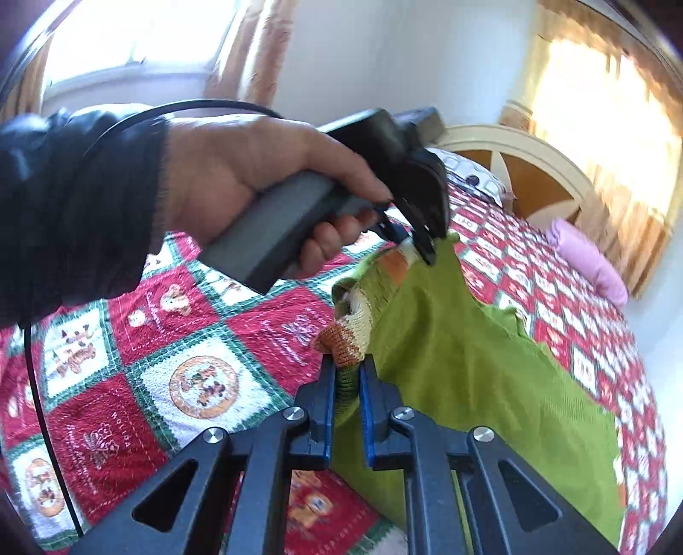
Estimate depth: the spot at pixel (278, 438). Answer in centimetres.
6.4 cm

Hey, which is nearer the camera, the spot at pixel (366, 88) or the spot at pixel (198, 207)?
the spot at pixel (198, 207)

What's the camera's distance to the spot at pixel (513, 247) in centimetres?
67.7 cm

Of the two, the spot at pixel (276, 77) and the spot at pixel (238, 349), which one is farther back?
the spot at pixel (276, 77)

